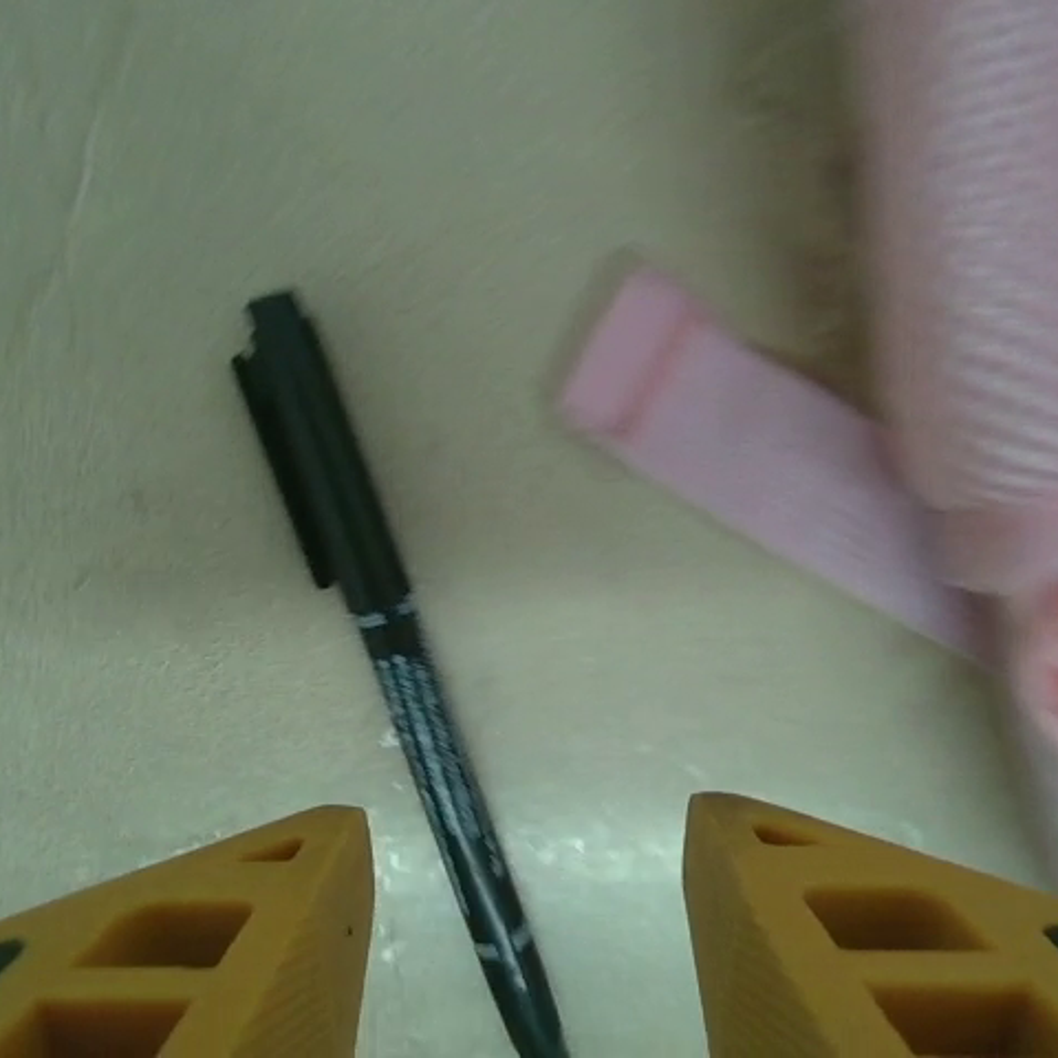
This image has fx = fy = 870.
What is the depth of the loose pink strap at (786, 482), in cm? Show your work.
Physical size ≈ 2.6 cm
Opposite edges: (749, 536), (841, 404)
Size in the image = sqrt((841 - 749)^2 + (536 - 404)^2) = 161 px
Distance from the camera = focal length * physical size / size in the image = 870 * 2.6 / 161 = 14.0 cm
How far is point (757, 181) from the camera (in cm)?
13.1
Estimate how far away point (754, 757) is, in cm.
14.5
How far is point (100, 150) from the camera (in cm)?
11.8
